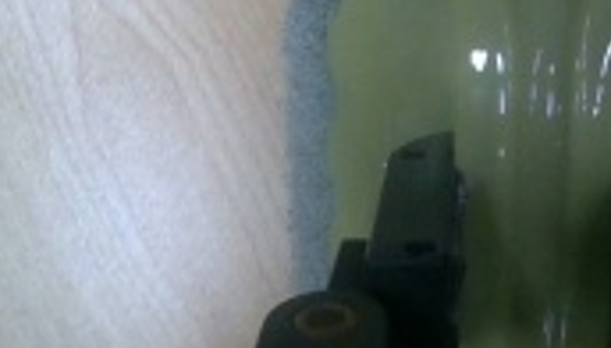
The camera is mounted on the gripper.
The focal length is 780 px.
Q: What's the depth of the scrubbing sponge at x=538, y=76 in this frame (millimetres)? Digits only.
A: 87
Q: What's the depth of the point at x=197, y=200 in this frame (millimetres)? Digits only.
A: 182
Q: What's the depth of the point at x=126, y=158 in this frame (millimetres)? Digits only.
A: 180
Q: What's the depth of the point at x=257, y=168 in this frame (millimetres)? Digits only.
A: 180
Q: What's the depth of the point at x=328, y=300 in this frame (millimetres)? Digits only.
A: 76
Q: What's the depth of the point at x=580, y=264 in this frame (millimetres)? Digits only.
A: 89
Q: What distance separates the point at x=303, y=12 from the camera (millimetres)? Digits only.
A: 118
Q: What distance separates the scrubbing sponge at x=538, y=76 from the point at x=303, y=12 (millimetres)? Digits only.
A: 43
